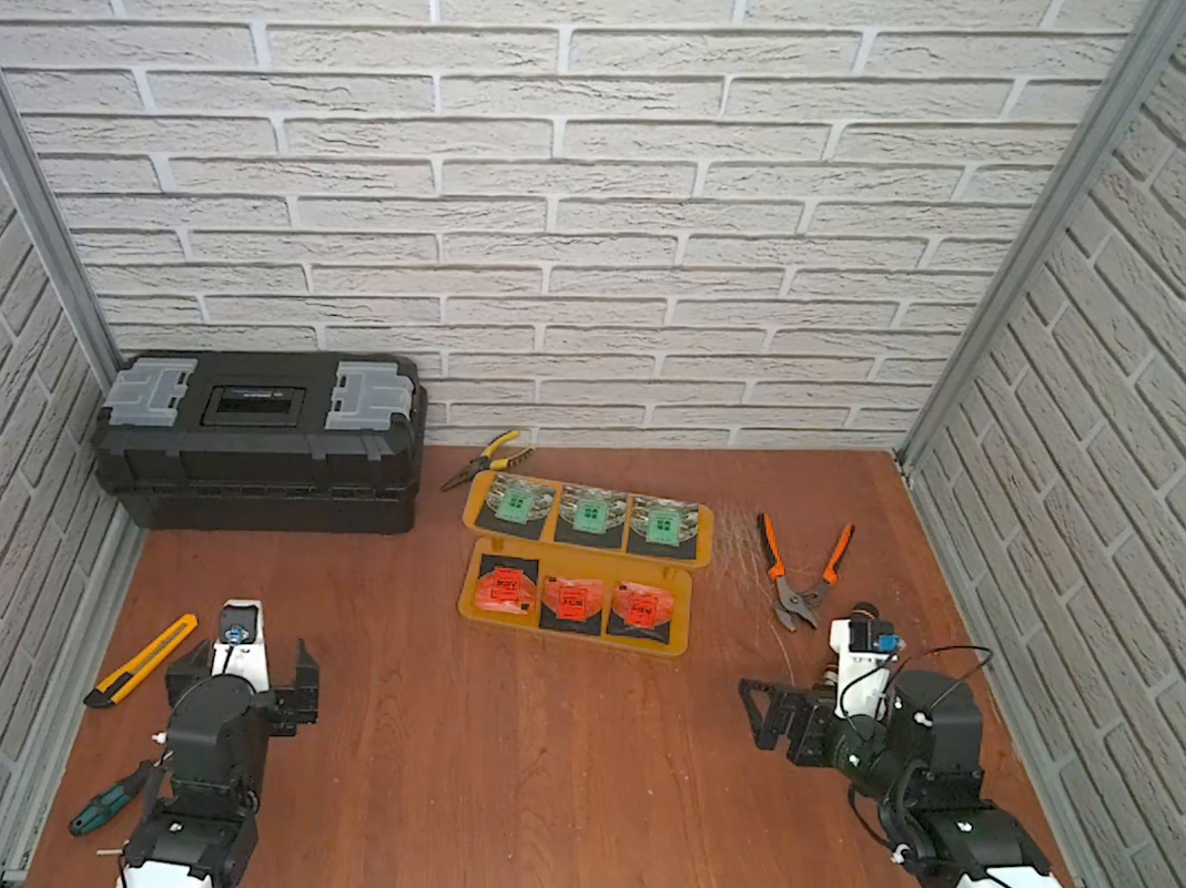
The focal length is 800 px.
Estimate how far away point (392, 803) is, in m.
0.890
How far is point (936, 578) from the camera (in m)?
1.091
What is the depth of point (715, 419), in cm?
122.6
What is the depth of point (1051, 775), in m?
0.970
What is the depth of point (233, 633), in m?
0.693
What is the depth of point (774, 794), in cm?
89.8
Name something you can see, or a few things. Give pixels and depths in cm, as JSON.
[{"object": "orange handled groove pliers", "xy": [792, 606], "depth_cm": 104.4}, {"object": "black plastic toolbox", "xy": [229, 441], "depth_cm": 100.7}, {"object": "yellow utility knife", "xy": [151, 656], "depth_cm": 98.8}, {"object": "yellow black small pliers", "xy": [495, 456], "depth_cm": 122.3}]
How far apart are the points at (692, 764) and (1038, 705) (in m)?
0.451
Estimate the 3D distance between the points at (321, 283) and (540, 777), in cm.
68.1
